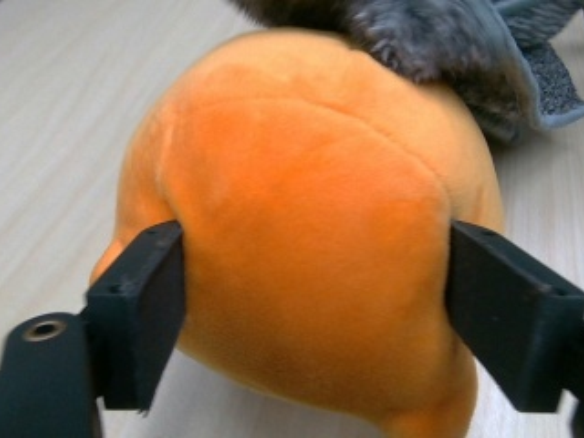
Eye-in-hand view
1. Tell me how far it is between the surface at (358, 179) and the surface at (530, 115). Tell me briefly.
Straight line: 5.1 inches.
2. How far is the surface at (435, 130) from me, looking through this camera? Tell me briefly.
That's 3.9 inches.
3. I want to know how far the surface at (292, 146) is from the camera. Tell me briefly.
Estimated at 3.3 inches.
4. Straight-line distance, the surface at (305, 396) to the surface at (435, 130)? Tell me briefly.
Somewhere around 2.8 inches.
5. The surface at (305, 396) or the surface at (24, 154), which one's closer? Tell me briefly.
The surface at (305, 396).
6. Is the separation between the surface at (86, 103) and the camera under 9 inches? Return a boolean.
false
